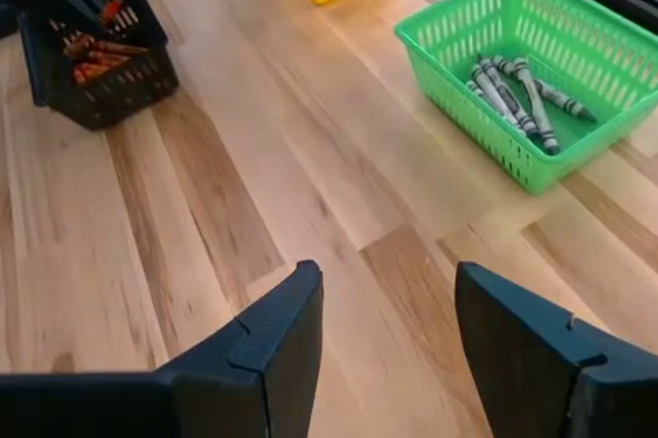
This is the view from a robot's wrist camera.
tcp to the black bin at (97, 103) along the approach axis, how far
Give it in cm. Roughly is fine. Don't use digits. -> Twenty-seven centimetres.
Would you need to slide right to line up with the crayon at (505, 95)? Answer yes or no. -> Yes.
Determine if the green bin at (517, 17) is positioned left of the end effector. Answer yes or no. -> No.
